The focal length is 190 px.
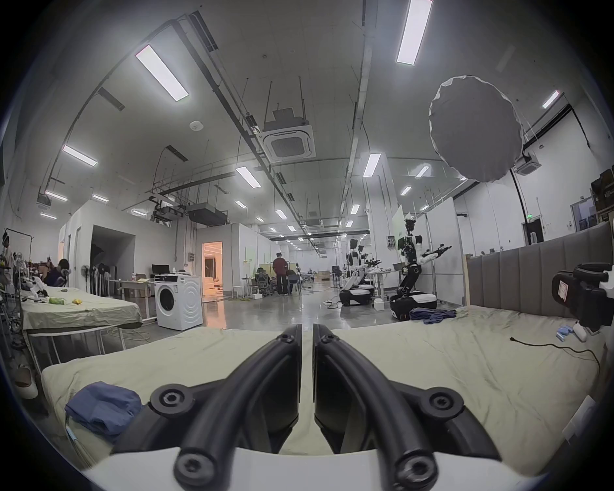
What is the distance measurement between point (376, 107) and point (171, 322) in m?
6.84

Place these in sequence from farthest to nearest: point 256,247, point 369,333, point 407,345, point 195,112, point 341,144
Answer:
point 256,247 > point 341,144 > point 195,112 > point 369,333 > point 407,345

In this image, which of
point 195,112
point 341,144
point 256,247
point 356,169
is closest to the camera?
point 195,112

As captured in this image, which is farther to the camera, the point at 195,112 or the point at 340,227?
the point at 340,227

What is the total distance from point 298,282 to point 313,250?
1867 millimetres

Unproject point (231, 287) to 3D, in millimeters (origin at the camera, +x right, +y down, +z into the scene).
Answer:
(-2969, 1662, 6833)

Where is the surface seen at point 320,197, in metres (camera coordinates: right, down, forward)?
(0.690, -2.408, 9.138)

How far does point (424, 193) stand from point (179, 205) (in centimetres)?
1100.2

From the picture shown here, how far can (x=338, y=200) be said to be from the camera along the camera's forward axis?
903.4 cm

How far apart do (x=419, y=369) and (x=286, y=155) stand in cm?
418.0

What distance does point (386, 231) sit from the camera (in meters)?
6.28

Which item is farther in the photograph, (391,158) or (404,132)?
(391,158)

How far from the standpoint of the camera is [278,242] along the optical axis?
8.60 meters

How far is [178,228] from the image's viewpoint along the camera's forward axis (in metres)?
6.86

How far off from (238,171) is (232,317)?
358.0 cm

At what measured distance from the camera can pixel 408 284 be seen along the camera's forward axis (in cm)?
256.1

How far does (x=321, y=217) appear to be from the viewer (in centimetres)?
887.6

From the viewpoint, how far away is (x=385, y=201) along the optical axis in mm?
6477

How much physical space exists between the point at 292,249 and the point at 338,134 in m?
5.15

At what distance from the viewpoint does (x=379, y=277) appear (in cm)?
422.1

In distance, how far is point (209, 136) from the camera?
4855 millimetres

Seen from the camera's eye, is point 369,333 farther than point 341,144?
No

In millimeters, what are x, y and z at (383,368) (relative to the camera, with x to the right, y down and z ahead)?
(263, 423, 509)
